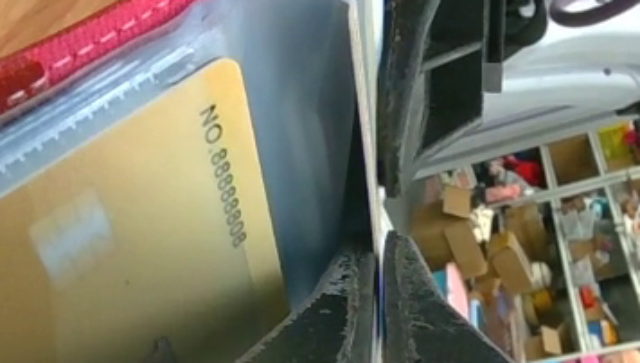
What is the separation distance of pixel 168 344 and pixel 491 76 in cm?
15.3

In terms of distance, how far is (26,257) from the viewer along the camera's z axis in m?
0.106

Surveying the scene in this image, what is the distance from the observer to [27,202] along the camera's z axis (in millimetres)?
103

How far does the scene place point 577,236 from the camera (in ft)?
15.564

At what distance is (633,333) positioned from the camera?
169.37 inches

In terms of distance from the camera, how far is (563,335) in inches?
174.23

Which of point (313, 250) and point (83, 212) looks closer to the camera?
point (83, 212)

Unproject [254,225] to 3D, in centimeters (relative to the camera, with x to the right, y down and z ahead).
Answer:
(-1.1, 0.7, 13.2)

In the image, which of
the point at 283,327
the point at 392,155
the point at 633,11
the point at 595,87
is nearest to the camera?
the point at 283,327

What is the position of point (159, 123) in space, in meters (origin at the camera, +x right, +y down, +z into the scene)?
(-0.023, -0.008, 0.113)

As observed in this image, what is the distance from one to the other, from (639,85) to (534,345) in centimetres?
419.4

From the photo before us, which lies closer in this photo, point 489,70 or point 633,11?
point 489,70

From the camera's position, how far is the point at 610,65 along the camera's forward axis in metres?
0.476

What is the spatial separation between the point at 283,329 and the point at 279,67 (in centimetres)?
5.0

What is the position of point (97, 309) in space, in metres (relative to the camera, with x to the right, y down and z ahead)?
(-0.032, 0.018, 0.116)

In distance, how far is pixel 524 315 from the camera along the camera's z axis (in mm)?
4509

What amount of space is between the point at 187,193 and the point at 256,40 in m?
0.026

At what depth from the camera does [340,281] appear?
11.3 centimetres

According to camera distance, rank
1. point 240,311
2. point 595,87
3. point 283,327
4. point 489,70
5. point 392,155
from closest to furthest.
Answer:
point 283,327 → point 240,311 → point 392,155 → point 489,70 → point 595,87

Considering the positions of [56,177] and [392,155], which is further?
[392,155]

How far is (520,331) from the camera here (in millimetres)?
4315

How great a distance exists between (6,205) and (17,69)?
17 millimetres

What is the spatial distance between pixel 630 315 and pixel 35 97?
15.485 ft
